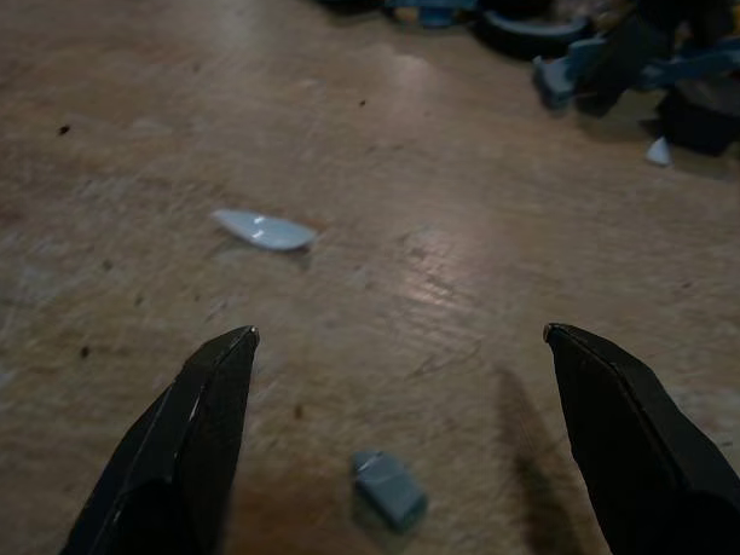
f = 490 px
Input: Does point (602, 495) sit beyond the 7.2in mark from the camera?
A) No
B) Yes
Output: A
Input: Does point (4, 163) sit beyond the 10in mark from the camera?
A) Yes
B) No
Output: B
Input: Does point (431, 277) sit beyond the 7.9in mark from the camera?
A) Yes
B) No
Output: B
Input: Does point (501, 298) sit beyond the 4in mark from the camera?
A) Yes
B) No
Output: A
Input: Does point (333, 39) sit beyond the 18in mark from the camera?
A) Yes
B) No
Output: B
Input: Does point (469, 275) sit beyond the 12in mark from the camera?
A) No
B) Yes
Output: A
